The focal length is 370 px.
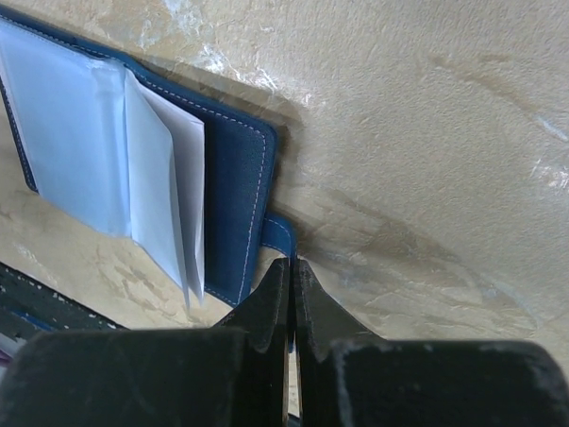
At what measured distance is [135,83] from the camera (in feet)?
0.490

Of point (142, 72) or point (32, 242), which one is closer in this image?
point (142, 72)

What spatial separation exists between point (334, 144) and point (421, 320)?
87 mm

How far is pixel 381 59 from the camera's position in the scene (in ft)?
0.375

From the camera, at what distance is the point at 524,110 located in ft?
0.342

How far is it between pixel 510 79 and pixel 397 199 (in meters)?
0.052

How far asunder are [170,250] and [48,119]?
3.40 inches

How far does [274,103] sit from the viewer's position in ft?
0.452

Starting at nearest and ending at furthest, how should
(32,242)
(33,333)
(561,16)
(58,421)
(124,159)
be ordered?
1. (58,421)
2. (561,16)
3. (124,159)
4. (32,242)
5. (33,333)

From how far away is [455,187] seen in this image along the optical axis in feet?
0.408

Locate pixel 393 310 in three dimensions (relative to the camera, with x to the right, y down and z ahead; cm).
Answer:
(4.9, 4.3, 16.4)

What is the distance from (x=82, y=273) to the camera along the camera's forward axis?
27.4 cm

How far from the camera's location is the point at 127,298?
10.39 inches

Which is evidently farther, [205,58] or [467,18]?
[205,58]

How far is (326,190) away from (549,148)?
7.5 cm

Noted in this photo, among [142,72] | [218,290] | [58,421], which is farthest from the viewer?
[218,290]

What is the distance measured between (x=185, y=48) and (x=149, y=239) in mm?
93

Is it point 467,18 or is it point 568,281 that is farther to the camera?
point 568,281

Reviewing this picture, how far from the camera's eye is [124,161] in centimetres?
17.6

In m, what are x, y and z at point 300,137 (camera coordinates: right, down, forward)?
(0.006, -0.028, 0.140)

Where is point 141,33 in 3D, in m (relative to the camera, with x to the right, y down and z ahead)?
(-0.056, -0.070, 0.147)

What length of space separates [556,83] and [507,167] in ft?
0.087

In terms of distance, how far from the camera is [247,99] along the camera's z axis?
14.2cm
